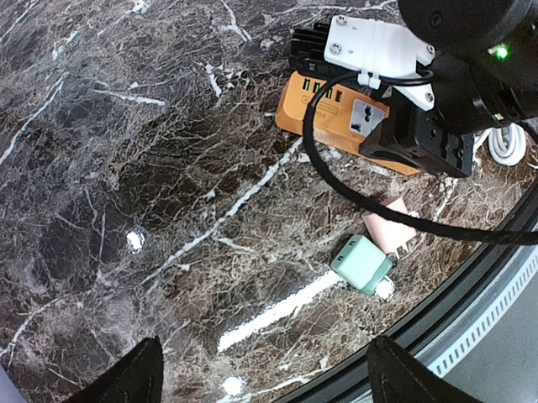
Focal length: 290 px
With the camera at the origin and axes x right, y down, z forward, what are the coordinates of the teal plug in cm? -> [8.8, 5.5, 24.6]
Express the orange power strip's location in a fingertip-centered frame whose axes match the camera (x right, y down, z forward). Units: cm. -> [6.2, -13.6, 14.9]
